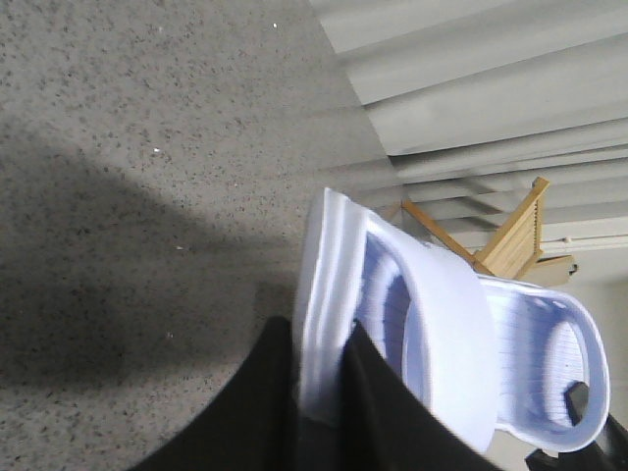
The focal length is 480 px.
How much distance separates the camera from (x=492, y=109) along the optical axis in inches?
31.28

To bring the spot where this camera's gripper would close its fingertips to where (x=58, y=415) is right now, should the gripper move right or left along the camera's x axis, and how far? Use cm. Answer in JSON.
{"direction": "left", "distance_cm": 11.3}

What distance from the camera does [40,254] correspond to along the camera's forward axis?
0.706 feet

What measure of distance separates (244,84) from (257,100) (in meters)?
0.022

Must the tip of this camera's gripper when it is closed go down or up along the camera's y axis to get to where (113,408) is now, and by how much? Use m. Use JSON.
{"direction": "down", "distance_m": 0.064}

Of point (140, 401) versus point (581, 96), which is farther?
point (581, 96)

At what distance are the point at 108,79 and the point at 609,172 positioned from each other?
1.032 m

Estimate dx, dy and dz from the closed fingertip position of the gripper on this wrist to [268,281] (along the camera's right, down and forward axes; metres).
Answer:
(-0.040, 0.023, 0.300)

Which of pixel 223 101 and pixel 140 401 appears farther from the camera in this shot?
pixel 223 101

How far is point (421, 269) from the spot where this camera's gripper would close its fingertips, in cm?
4.7

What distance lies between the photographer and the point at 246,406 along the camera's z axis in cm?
7.6

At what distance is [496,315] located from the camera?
29.4cm

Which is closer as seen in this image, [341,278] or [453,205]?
[341,278]

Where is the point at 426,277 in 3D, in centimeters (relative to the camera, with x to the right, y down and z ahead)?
(3.4, 1.8, 14.5)

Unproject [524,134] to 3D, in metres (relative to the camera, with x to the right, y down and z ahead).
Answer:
(0.374, -0.145, 0.869)

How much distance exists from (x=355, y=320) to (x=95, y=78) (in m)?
0.211

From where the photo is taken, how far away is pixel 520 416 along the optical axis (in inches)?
12.08

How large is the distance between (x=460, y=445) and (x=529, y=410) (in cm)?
28.5

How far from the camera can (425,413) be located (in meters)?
0.076

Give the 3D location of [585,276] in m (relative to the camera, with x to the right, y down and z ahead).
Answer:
(0.919, 0.205, 1.659)

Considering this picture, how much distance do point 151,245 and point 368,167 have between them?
1.765 ft

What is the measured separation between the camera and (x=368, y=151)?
790 mm

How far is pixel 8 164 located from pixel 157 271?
0.103 meters

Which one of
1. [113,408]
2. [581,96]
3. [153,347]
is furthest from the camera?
[581,96]

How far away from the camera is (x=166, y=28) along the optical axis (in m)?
0.316

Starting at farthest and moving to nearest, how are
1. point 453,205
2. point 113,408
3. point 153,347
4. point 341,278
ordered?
point 453,205
point 153,347
point 113,408
point 341,278

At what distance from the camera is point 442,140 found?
89.1cm
